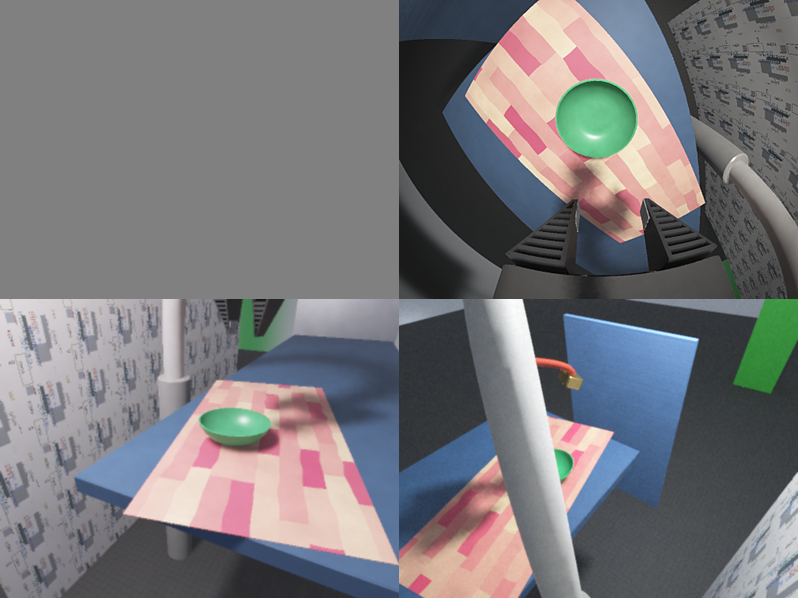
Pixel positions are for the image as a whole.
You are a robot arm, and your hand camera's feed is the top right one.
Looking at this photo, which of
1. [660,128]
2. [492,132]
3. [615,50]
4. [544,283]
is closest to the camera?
[544,283]

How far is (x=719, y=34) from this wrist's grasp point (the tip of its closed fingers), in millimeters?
669

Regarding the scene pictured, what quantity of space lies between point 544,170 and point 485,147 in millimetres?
156

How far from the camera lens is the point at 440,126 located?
3.233 feet

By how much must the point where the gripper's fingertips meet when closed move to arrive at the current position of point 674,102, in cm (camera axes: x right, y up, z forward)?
(11.9, 12.8, 11.4)

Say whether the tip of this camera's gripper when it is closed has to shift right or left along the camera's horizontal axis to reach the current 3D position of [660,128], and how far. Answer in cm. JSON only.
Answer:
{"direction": "right", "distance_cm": 9.9}

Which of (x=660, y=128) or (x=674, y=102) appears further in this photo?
(x=660, y=128)

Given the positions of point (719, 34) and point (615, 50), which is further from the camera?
point (719, 34)

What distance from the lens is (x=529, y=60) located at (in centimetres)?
21.4

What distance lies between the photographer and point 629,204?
348mm

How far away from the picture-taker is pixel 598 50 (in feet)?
0.676

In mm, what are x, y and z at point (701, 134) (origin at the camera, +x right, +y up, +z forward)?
(306, 45, 392)

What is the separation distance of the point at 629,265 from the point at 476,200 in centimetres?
184.1

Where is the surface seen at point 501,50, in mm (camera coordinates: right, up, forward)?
(-174, 178, 202)

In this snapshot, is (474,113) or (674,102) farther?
(474,113)

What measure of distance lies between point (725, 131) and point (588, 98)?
0.753 meters

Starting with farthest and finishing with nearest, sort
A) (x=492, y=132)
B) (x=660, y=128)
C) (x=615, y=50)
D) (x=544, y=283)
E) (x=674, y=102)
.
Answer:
(x=492, y=132)
(x=660, y=128)
(x=674, y=102)
(x=615, y=50)
(x=544, y=283)

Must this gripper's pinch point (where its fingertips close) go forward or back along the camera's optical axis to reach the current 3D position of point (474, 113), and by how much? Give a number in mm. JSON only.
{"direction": "forward", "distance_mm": 137}

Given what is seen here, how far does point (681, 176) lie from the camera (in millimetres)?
305

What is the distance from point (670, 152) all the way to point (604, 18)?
26.4 centimetres

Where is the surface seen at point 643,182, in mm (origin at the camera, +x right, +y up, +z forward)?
(95, -70, 316)

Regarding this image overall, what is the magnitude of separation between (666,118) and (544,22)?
0.265 metres

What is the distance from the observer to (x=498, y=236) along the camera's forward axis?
5.898ft

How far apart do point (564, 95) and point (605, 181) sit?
191 mm

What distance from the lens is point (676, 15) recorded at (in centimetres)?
58.8

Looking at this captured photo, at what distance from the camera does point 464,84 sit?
229mm

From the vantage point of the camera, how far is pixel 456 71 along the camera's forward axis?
0.761 meters
